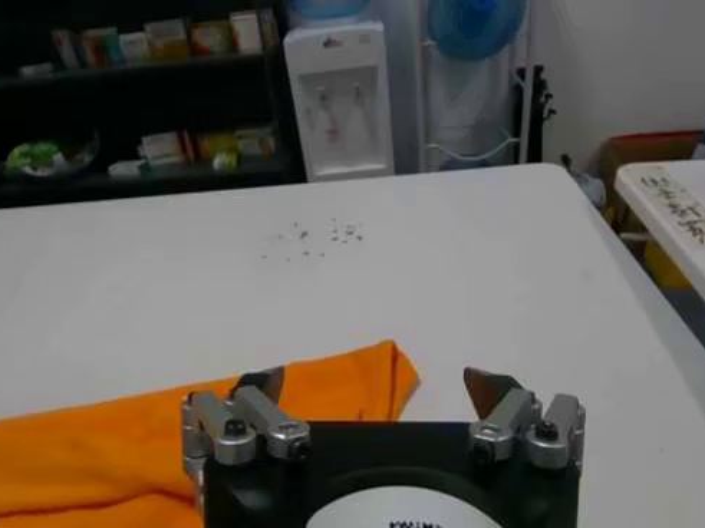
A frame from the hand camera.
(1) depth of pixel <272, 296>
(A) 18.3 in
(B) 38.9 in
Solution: A
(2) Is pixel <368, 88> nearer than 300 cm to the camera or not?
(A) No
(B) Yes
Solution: B
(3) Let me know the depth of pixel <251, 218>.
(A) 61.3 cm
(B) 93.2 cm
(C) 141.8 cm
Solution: A
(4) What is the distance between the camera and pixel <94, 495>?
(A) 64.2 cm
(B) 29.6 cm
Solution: B
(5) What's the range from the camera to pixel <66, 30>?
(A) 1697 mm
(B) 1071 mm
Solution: A
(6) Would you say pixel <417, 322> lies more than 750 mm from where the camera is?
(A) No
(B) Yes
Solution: A
